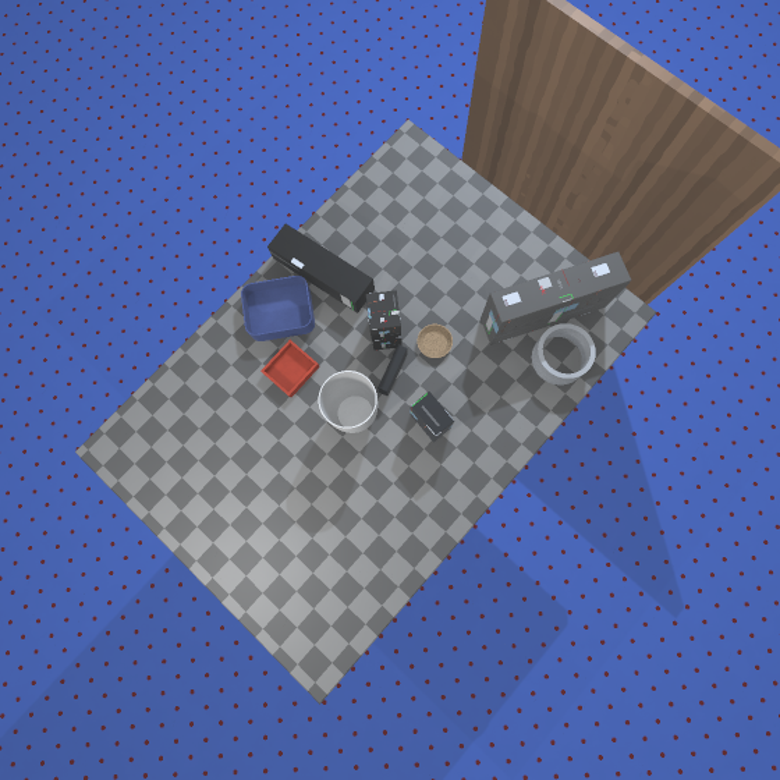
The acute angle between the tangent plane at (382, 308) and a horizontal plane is 0°.
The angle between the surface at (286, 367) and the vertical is 89°.
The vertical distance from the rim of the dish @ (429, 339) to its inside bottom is 0.01 metres.
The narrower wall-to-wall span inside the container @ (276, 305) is 0.09 metres.
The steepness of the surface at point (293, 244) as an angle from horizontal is 0°.
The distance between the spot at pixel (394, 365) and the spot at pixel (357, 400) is 0.09 metres.
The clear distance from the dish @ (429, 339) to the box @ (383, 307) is 0.03 metres.
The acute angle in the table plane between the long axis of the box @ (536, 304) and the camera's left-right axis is 18°.
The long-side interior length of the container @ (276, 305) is 0.11 metres.
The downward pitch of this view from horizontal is 78°.
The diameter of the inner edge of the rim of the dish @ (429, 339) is 0.06 metres.
